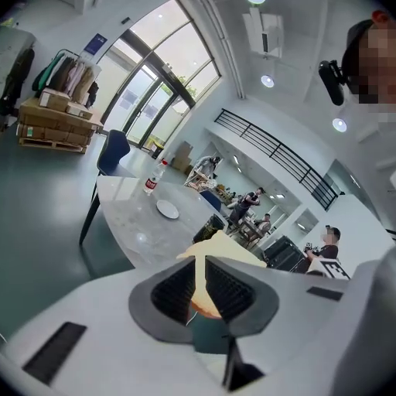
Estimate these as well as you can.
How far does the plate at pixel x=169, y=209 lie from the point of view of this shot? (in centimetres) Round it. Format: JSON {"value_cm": 70}
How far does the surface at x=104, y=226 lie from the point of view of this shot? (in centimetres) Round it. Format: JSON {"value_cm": 104}
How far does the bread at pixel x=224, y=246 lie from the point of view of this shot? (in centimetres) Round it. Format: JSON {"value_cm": 20}
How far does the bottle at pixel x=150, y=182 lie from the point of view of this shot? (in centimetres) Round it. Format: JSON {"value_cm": 66}
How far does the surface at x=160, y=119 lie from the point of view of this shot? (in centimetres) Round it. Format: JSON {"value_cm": 365}
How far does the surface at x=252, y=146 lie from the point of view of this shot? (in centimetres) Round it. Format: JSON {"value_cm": 426}
